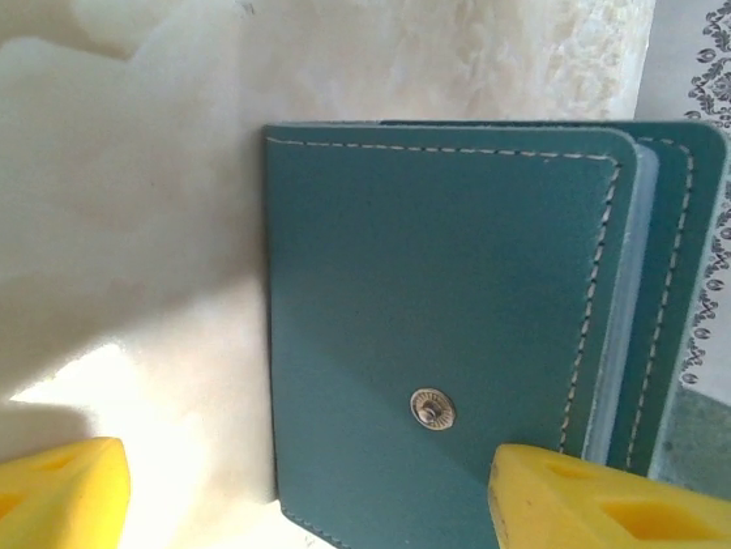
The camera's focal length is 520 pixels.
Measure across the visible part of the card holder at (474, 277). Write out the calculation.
Actual size ≈ 8.2 cm
Opposite edges: (272, 355), (675, 355)
Size in pixels = 675 - 272 = 403 px
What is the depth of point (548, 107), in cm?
27.5
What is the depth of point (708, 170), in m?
0.076
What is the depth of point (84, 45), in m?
0.079
